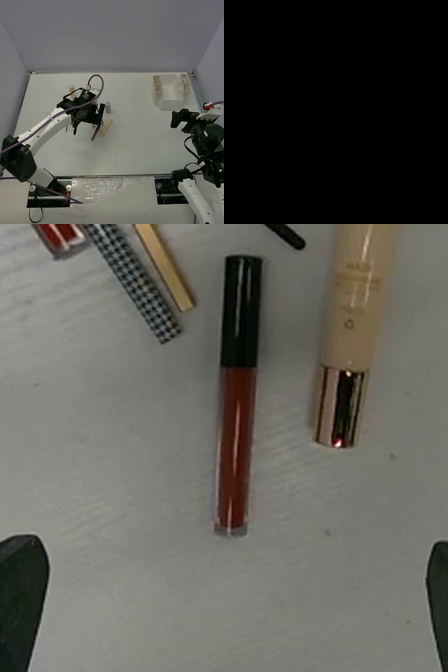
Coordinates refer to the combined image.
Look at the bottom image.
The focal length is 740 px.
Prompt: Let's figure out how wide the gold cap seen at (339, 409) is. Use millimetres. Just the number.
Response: 16

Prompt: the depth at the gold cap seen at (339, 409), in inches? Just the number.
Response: 10.5

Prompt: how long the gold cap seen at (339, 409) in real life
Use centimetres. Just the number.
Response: 2.9

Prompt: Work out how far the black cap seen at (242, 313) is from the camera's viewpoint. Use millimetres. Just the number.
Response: 255

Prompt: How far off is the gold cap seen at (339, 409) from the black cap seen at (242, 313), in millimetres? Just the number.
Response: 49

